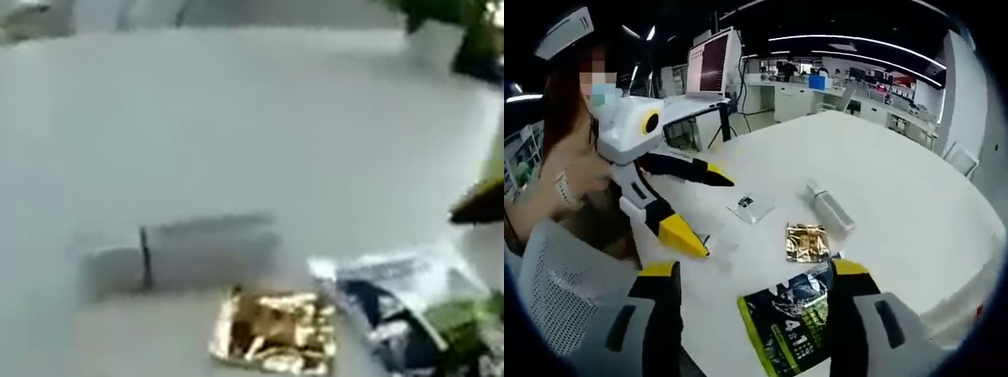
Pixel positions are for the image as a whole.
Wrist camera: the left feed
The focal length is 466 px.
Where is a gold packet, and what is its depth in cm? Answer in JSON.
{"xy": [277, 329], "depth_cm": 23.9}
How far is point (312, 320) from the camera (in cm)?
24.9
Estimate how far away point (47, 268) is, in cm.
25.5
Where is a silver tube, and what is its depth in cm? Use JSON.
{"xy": [187, 255], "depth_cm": 25.5}
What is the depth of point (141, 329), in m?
0.227
